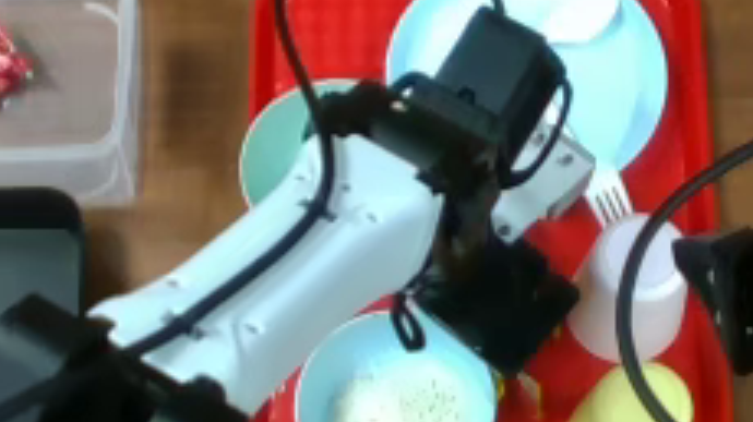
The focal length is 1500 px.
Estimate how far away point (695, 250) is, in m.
0.68
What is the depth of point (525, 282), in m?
0.82
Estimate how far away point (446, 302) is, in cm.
82.9
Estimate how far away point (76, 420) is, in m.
0.54
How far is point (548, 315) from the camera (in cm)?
83.9
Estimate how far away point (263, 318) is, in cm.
54.2
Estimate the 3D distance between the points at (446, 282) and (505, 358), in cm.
7.2
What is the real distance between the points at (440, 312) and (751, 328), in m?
0.23
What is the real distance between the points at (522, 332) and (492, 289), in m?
0.03
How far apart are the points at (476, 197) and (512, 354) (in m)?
0.19
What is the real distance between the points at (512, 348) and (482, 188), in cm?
19.3
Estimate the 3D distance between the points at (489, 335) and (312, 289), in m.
0.27
